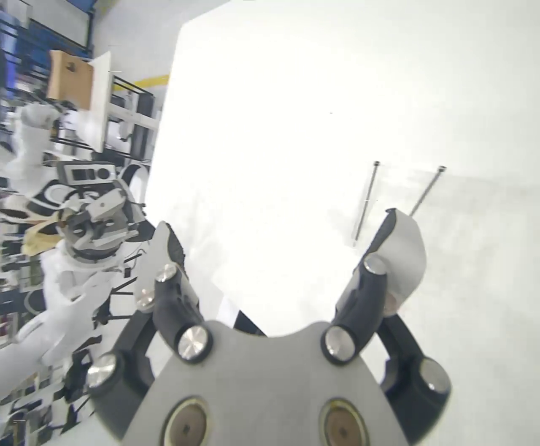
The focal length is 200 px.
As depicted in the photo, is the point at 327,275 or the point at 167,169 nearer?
the point at 327,275

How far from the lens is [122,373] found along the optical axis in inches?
2.37

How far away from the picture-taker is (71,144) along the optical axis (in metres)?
1.52

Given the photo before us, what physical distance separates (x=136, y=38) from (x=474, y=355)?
3.50 m

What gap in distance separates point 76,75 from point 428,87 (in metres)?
1.82

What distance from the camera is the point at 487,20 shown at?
17.8 cm

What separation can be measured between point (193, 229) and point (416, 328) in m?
0.44

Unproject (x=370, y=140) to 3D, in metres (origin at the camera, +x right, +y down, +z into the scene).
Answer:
(0.122, -0.091, 0.240)

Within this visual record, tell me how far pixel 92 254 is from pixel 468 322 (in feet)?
1.60

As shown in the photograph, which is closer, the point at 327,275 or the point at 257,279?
the point at 327,275

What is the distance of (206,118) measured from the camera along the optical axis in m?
0.44

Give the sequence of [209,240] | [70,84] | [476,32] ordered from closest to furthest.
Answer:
[476,32], [209,240], [70,84]

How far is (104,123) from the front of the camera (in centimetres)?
112.8

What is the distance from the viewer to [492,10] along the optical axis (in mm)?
175

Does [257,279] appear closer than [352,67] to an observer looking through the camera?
No

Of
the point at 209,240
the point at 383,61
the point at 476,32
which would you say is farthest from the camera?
the point at 209,240

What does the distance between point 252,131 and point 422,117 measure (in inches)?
10.02

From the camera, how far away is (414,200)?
0.701 ft

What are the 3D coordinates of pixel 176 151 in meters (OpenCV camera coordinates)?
(-0.263, -0.169, 0.518)

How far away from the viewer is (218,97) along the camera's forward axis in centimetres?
41.8

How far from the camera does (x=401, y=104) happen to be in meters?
0.22

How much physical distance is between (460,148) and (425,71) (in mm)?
93

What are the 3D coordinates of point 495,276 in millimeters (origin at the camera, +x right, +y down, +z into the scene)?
(207, 59, 177)
